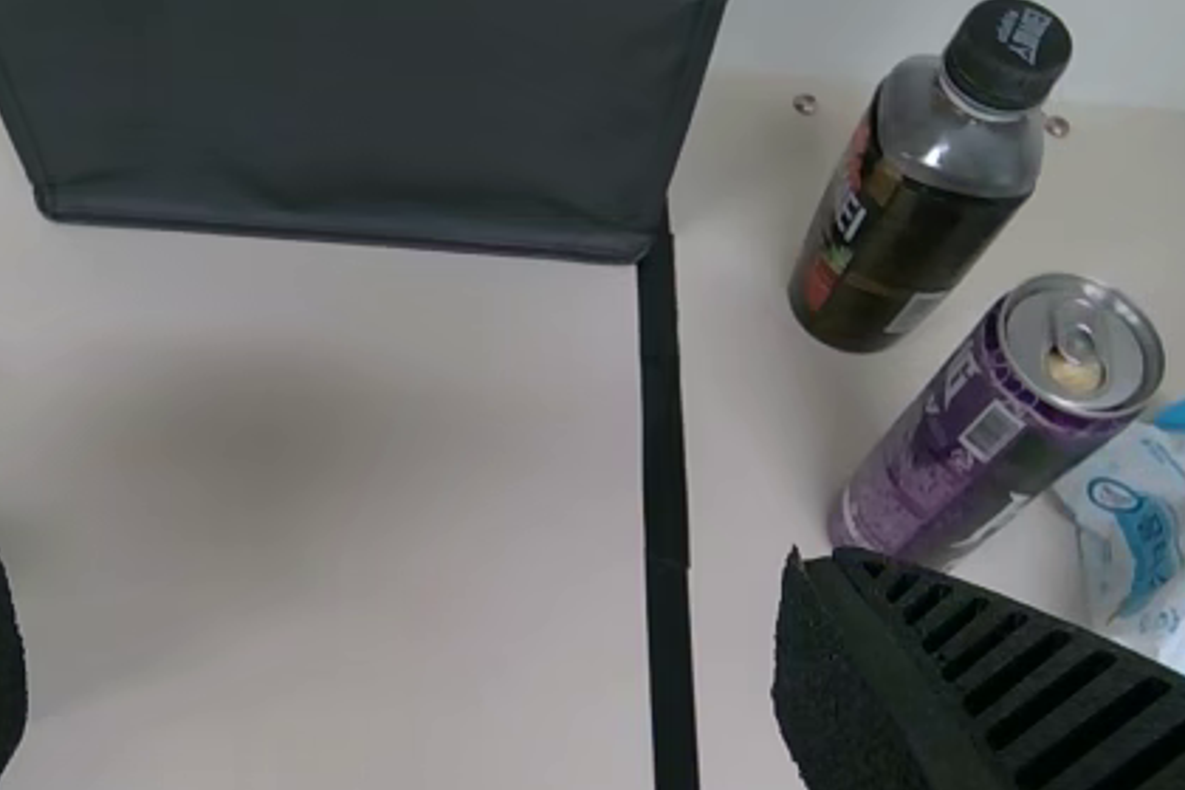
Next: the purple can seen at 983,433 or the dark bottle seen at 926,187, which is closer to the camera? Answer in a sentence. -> Of the purple can seen at 983,433 and the dark bottle seen at 926,187, the lower depth value goes to the purple can.
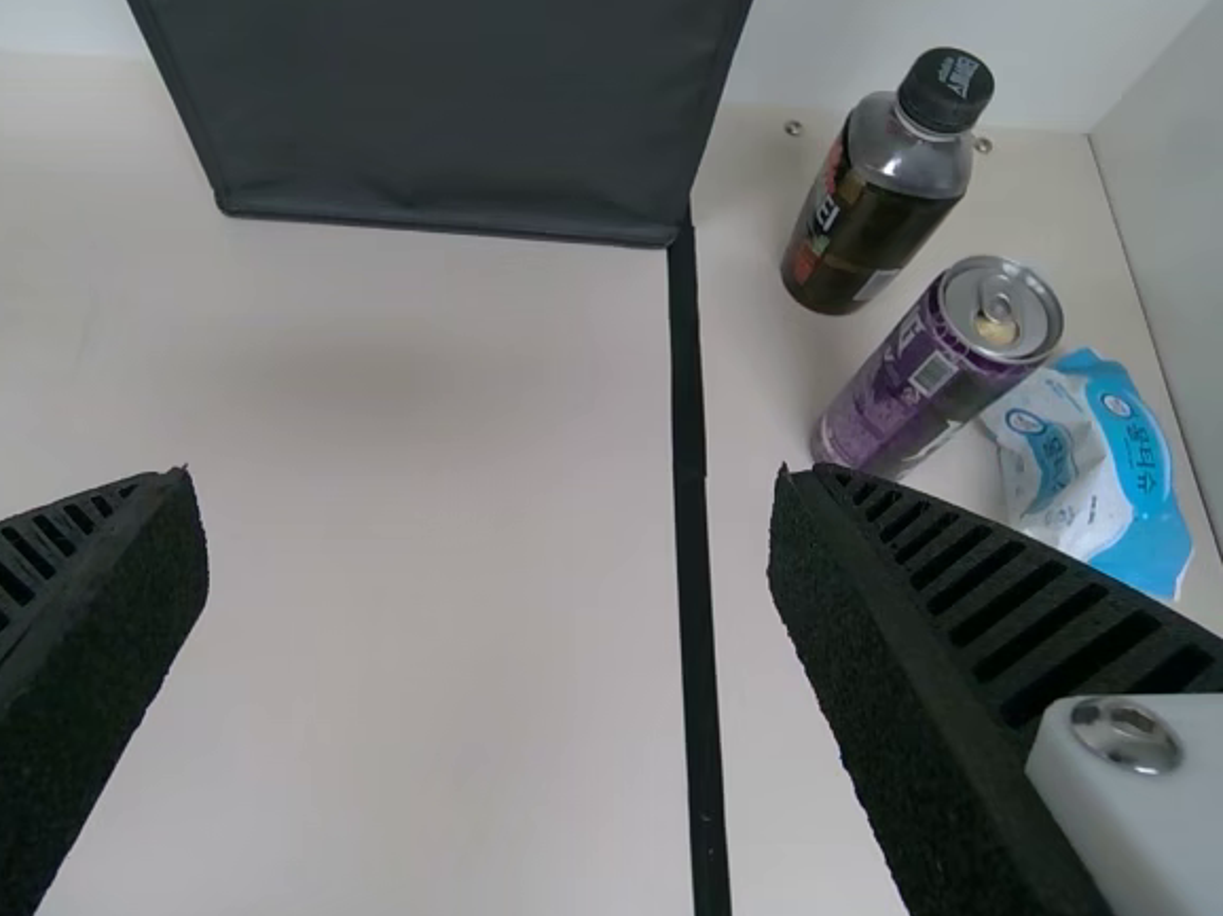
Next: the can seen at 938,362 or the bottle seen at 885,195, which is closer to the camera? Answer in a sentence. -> Of the can seen at 938,362 and the bottle seen at 885,195, the lower depth value goes to the can.
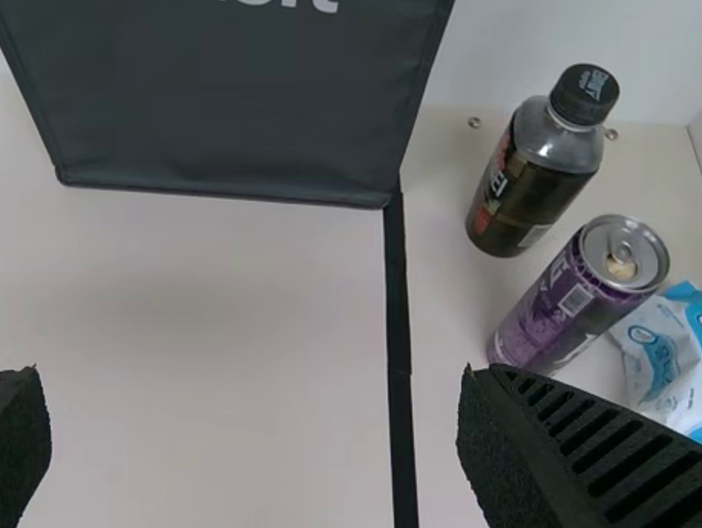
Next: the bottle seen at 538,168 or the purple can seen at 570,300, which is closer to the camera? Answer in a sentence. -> Of the bottle seen at 538,168 and the purple can seen at 570,300, the lower depth value goes to the purple can.
